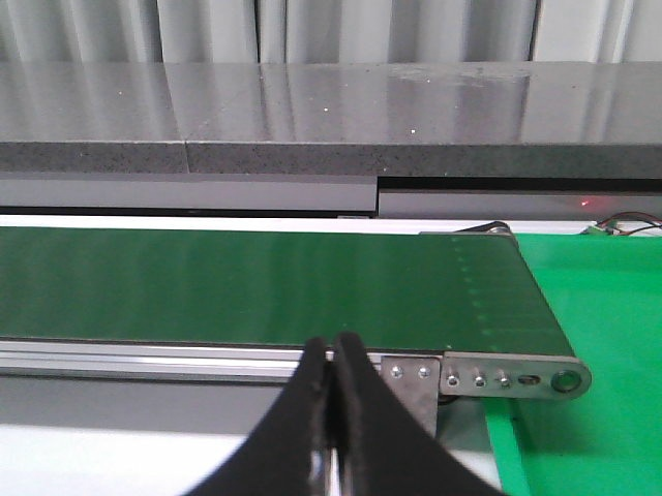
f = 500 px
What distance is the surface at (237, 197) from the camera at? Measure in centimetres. 62.3 cm from the camera.
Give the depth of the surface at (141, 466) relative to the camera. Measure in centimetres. Roughly 30.9 cm from the viewpoint.
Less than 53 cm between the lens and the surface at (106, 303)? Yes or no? yes
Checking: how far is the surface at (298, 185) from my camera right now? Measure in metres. Looks like 0.609 m.
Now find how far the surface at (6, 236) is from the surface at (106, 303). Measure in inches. I get 6.3 in.
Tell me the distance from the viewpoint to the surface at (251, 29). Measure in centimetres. Roughly 114.9 cm from the viewpoint.
